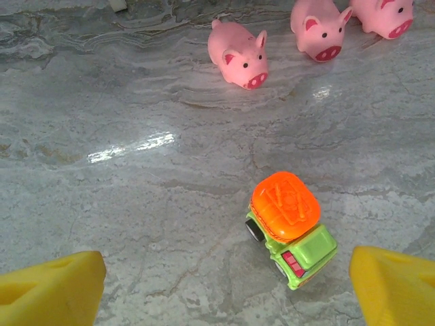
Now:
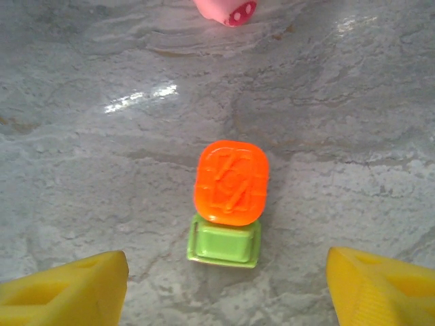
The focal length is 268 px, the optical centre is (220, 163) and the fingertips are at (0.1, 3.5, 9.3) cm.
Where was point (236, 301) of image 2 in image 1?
[257, 310]
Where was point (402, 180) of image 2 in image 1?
[384, 206]
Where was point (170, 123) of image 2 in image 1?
[199, 159]
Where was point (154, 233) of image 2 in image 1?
[183, 251]
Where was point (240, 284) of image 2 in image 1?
[260, 295]
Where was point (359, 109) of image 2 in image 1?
[347, 153]
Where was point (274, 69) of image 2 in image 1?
[282, 121]
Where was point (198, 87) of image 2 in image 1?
[222, 132]
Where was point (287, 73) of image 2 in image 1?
[291, 124]
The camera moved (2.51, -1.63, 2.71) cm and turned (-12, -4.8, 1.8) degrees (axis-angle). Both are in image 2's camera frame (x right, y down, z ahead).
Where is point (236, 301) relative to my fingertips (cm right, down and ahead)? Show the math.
Match in image 1: (257, 310)
Lens distortion: small
Corrected for the turn = (257, 310) rotated by (12, 4.8, -1.8) degrees = (280, 244)
Parallax in y = 244 − 301 = -57 px
Pixels from centre = 244 − 163 = 81 px
Depth = (focal length × move down − pixels from centre × move ahead) ÷ parallax = (268 × (-1.63) − 81 × 2.71) ÷ (-57) = (-436.84 − 219.51) ÷ (-57) = -656.35 ÷ (-57) = 11.5 cm
Right of the camera = (x − centre x) × depth ÷ focal length = (236 − 220) × 11.5 ÷ 268 = 0.7 cm
Down from the camera = (y − centre y) × depth ÷ focal length = (301 − 163) × 11.5 ÷ 268 = 5.9 cm
Offset = (right, down, depth) − fingertips = (0.7, 5.9, 11.5) − (0.1, 3.5, 9.3) = (0.6, 2.4, 2.2) cm
Between the fingers? no
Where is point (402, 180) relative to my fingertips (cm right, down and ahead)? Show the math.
Match in image 1: (384, 206)
Lens distortion: small
Corrected for the turn = (384, 206) rotated by (12, 4.8, -1.8) degrees = (415, 145)
Parallax in y = 145 − 180 = -35 px
Pixels from centre = 145 − 163 = -18 px
Depth = (focal length × move down − pixels from centre × move ahead) ÷ parallax = (268 × (-1.63) − (-18) × 2.71) ÷ (-35) = (-436.84 − (-48.78)) ÷ (-35) = -388.06 ÷ (-35) = 11.1 cm
Right of the camera = (x − centre x) × depth ÷ focal length = (402 − 220) × 11.1 ÷ 268 = 7.5 cm
Down from the camera = (y − centre y) × depth ÷ focal length = (180 − 163) × 11.1 ÷ 268 = 0.7 cm
Offset = (right, down, depth) − fingertips = (7.5, 0.7, 11.1) − (0.1, 3.5, 9.3) = (7.4, -2.8, 1.8) cm
Between the fingers? no
